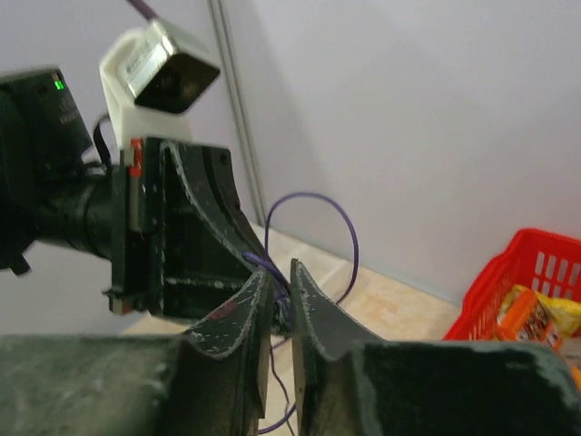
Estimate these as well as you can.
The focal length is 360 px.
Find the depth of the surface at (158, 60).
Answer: 180 millimeters.
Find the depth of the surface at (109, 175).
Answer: 226 millimeters.
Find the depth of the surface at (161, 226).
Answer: 189 millimeters.
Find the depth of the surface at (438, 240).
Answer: 734 millimeters.
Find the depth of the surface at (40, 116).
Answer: 203 millimeters.
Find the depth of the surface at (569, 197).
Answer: 536 millimeters.
